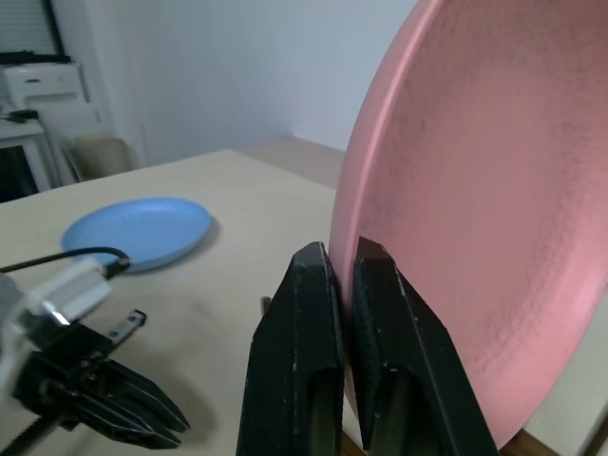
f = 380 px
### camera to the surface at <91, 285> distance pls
21.8 centimeters

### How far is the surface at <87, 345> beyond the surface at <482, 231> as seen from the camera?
9.4 centimeters

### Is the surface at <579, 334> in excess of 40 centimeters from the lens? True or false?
false

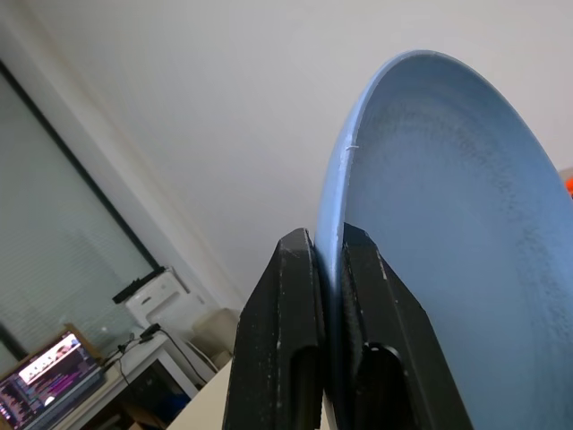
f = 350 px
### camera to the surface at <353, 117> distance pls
9.3 centimeters

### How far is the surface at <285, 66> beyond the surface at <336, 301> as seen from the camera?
72.3 centimeters

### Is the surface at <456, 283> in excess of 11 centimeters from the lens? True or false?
true

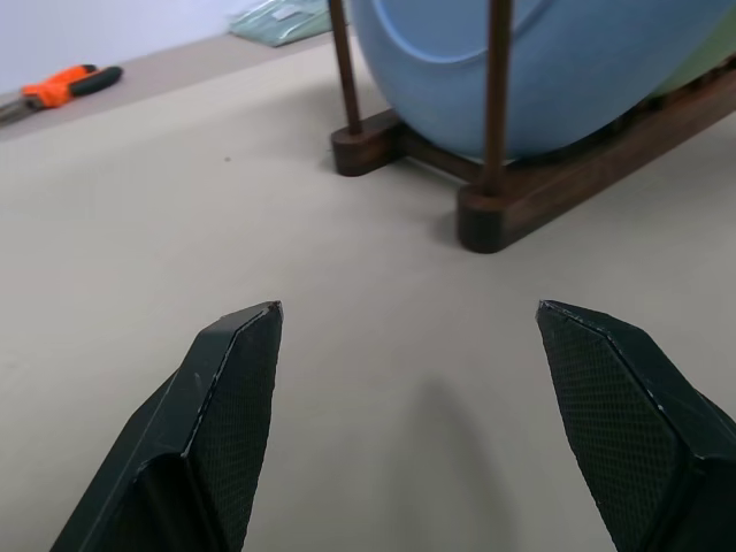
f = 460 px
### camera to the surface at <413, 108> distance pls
20.0 centimeters

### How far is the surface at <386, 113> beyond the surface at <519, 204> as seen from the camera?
8.0 centimeters

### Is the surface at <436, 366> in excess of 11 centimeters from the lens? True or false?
true

